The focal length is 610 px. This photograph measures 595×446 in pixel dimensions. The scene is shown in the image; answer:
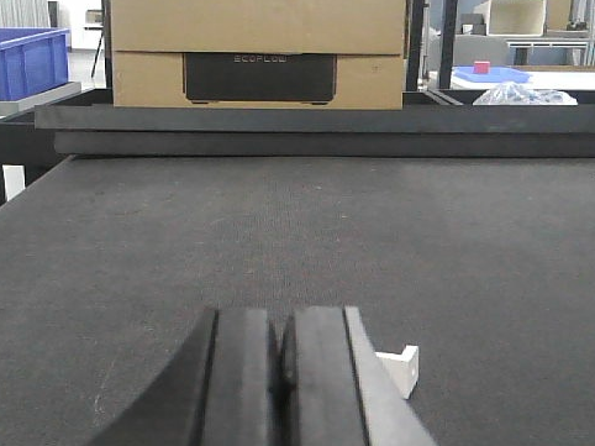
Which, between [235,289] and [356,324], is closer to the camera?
[356,324]

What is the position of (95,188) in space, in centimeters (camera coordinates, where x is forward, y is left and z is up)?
(79.5, 26.7, 4.6)

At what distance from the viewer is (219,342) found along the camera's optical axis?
0.325 feet

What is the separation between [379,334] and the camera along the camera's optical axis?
0.466 meters

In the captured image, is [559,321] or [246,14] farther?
[246,14]

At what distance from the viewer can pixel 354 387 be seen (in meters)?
0.092

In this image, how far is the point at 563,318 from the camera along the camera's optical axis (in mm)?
499

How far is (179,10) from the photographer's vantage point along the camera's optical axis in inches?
35.20

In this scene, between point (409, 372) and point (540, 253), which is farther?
point (540, 253)

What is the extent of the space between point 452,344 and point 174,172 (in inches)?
20.60

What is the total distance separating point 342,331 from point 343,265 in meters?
0.479

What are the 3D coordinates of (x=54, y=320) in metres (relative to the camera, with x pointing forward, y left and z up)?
(0.472, 0.188, -0.075)

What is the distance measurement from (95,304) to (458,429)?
0.292m

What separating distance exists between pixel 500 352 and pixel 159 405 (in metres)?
0.401

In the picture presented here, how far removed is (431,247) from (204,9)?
51.9 cm

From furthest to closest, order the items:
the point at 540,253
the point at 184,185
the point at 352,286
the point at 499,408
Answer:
1. the point at 184,185
2. the point at 540,253
3. the point at 352,286
4. the point at 499,408

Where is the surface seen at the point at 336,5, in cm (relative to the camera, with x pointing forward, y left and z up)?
(90.5, -6.0, 32.9)

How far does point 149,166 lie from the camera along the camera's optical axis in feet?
2.929

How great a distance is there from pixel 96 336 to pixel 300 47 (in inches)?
23.85

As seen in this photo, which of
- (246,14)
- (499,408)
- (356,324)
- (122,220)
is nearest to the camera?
(356,324)

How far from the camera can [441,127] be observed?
3.098 ft

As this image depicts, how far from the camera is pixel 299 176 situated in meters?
0.850

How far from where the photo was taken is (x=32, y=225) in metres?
0.665
